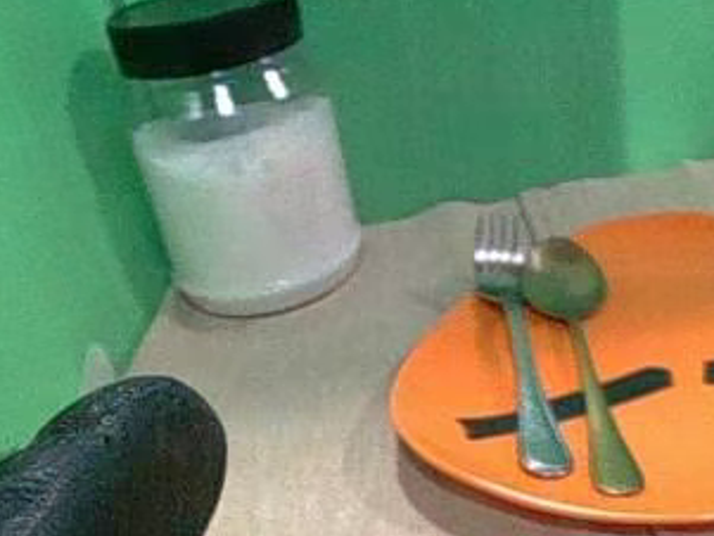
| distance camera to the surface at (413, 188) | 61.4 cm |
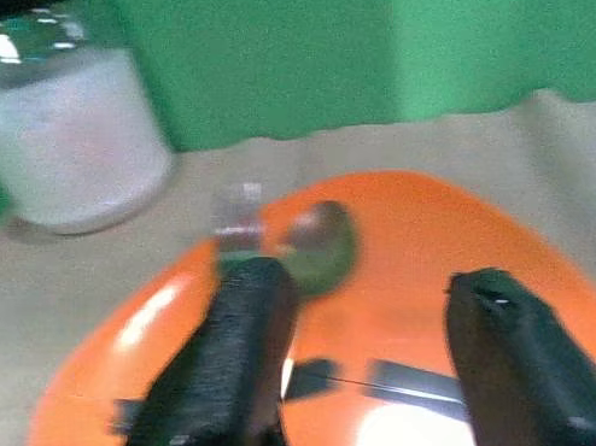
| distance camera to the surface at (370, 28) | 33.3 cm |
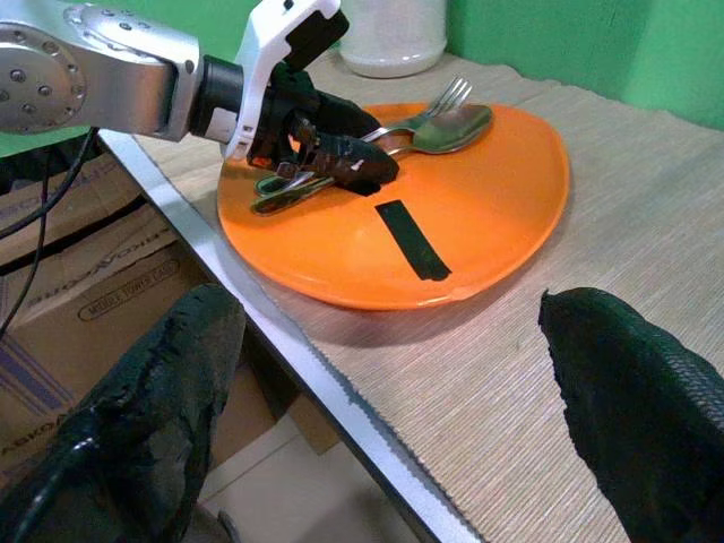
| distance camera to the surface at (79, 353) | 57.5 cm |
